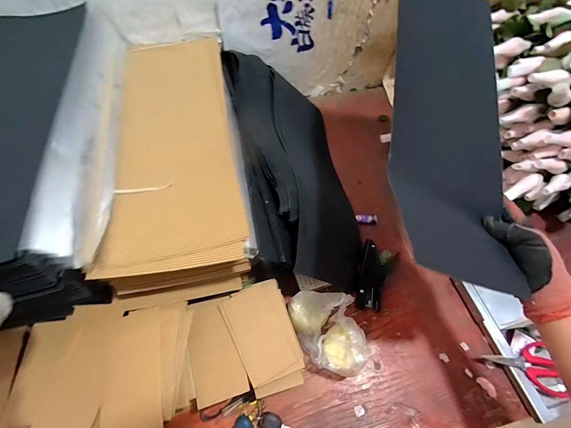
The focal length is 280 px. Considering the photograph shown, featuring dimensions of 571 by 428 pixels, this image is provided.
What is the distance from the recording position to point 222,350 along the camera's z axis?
18.06 inches

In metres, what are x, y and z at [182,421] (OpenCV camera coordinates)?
(-0.175, 0.352, 0.480)

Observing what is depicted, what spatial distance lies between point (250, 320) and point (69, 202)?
32.3 centimetres

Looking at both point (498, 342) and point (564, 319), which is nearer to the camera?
point (564, 319)

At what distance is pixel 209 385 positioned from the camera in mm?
442

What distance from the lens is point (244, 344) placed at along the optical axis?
463mm

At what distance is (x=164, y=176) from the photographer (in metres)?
0.484

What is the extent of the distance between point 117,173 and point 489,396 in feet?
2.500

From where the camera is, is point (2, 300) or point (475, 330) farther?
point (475, 330)

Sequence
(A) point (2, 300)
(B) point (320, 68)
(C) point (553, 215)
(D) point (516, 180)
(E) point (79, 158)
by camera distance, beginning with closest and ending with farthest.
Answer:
1. (A) point (2, 300)
2. (E) point (79, 158)
3. (D) point (516, 180)
4. (C) point (553, 215)
5. (B) point (320, 68)

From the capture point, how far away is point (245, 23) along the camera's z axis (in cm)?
73.5

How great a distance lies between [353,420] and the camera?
0.491 meters

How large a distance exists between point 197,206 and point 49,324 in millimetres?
311

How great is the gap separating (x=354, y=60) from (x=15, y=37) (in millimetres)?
834

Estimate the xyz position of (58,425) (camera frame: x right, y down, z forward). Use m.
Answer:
(-0.311, 0.289, 0.388)

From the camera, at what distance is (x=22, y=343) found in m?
0.459

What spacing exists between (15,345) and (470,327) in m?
0.814

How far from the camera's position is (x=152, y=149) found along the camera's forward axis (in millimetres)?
513

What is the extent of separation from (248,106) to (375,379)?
2.040 feet

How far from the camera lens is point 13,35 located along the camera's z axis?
566 mm

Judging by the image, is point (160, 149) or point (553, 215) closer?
point (160, 149)

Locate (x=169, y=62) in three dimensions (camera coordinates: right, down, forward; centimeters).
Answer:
(-28.2, -36.7, 68.7)

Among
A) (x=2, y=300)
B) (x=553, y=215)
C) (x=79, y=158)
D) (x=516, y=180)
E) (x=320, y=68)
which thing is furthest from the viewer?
(x=320, y=68)
